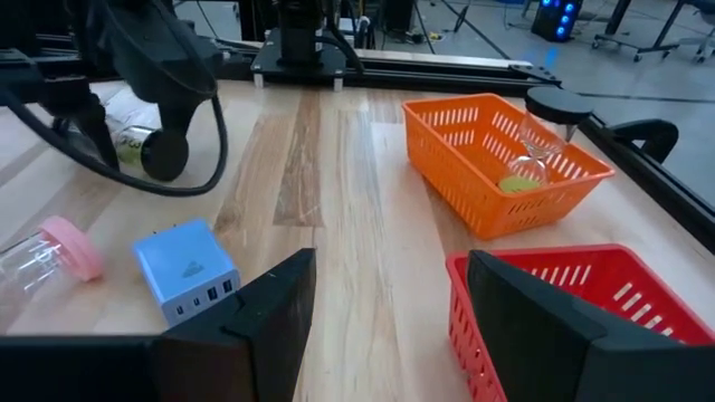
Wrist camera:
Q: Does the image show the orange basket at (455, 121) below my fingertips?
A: no
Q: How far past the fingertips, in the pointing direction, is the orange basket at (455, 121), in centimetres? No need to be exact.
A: 28 centimetres
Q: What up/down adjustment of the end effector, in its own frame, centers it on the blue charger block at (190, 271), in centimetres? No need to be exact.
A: down: 6 centimetres
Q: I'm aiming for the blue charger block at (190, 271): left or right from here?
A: left
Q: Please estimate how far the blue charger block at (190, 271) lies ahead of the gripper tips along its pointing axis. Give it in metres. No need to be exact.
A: 0.08 metres
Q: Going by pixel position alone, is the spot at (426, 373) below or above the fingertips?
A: below
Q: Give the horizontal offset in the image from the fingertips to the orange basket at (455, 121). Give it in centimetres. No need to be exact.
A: right: 9 centimetres
